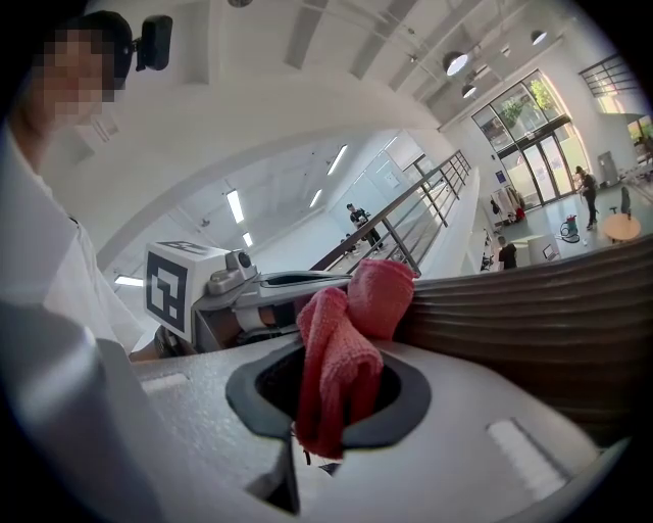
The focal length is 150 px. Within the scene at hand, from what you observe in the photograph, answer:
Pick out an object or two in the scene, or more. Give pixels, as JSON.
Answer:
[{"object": "cloth", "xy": [342, 352]}, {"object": "rail", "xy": [531, 306]}]

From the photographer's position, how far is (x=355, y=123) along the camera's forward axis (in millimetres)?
1644

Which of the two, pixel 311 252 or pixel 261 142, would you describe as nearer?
pixel 261 142

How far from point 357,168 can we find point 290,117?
4.29 metres

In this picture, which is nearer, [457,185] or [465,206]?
[465,206]

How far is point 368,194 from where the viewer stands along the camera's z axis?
5192 mm

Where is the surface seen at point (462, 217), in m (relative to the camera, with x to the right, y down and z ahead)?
(2.249, -0.697, 2.148)

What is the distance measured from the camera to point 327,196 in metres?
6.46

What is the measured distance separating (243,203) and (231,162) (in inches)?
140.58

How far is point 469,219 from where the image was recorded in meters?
2.30

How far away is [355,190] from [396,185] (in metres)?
1.68

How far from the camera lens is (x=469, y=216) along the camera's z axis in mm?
2336

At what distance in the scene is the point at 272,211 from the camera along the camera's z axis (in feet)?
19.56

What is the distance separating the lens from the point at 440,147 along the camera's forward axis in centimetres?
362.6

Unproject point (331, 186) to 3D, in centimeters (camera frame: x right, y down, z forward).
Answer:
(-3.9, -298.7, 614.0)

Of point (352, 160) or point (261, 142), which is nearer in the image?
point (261, 142)

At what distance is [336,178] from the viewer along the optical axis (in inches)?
228.71

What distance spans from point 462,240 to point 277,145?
8.956 feet
